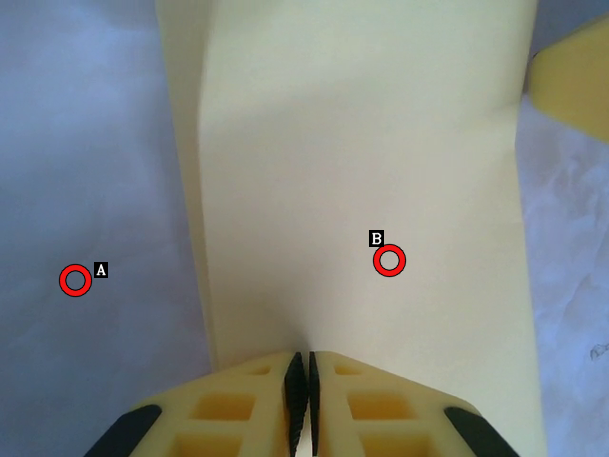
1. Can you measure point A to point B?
Approximately 0.074 metres.
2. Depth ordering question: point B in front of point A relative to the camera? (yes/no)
No.
